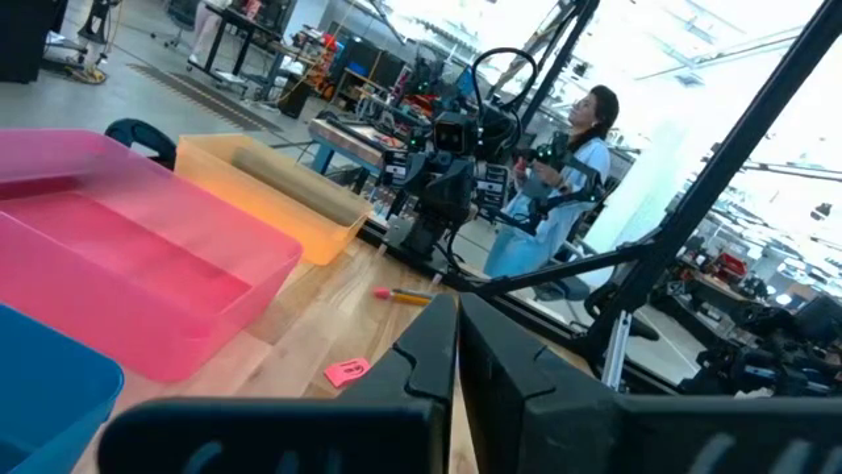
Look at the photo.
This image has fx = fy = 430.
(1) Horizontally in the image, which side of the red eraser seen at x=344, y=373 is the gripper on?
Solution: right
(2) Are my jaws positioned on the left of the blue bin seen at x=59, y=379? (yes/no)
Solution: No.
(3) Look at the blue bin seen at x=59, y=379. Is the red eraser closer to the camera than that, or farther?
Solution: farther
